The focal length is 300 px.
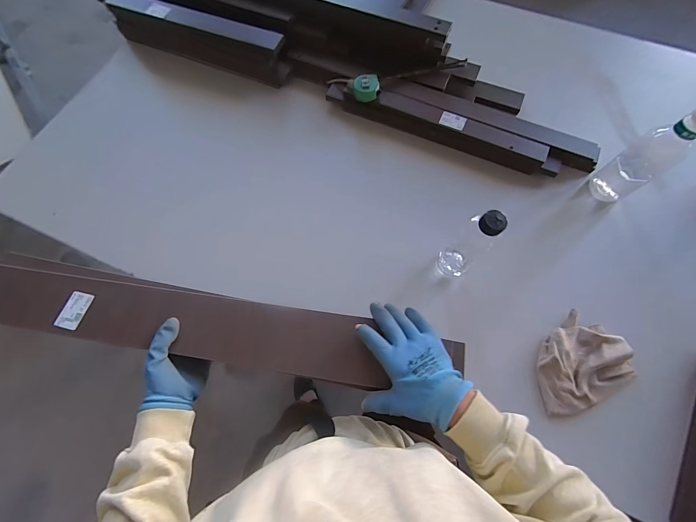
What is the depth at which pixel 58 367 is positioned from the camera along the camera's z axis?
4.469ft

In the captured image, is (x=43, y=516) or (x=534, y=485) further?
(x=43, y=516)

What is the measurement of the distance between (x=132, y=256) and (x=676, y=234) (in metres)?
1.36

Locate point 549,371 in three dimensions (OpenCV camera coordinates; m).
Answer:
(0.399, 0.218, 0.602)

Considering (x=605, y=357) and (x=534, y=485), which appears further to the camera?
(x=605, y=357)

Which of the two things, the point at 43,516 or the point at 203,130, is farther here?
the point at 43,516

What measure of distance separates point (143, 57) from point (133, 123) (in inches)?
10.70

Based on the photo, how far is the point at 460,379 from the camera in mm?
387

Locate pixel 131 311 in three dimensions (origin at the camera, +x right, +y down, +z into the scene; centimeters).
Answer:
(-36.2, 8.4, 50.6)

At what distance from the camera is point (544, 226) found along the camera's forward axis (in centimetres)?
75.3

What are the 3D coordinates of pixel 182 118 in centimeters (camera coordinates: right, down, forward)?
(-45.1, -38.6, 82.5)

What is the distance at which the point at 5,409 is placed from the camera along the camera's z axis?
1299mm

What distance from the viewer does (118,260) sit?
29.47 inches

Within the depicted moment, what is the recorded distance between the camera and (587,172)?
0.78 meters

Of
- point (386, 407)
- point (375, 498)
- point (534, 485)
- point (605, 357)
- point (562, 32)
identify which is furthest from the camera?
point (562, 32)

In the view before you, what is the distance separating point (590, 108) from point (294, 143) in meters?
0.93

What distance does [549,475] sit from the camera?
31.8 cm

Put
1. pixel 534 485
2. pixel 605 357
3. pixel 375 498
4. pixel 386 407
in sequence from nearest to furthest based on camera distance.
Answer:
pixel 375 498 < pixel 534 485 < pixel 386 407 < pixel 605 357

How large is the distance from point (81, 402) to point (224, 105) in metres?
1.54

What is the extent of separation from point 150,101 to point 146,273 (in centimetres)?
47.6

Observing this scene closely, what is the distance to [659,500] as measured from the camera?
1.893 feet

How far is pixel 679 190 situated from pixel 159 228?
1.32m

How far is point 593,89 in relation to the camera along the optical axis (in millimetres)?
946
